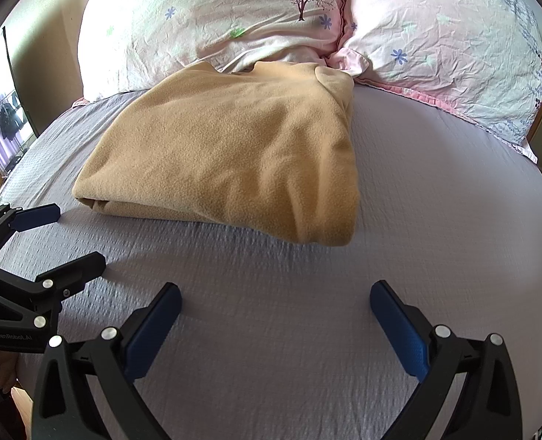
(1) Could you check if the spot at pixel column 414, row 225 is closer to the camera than 90 millimeters?
Solution: no
(2) How far do you reckon the sheet near column 444, row 222 is from the spot at pixel column 253, row 410? Answer in mm. Reply in plain English.
Solution: Looks like 181 millimeters.
(3) From where this photo was taken, how far away is the sheet near column 444, row 222? Answer in mm. Reply in plain English.
Solution: The camera is 140 millimeters from the sheet near column 444, row 222.
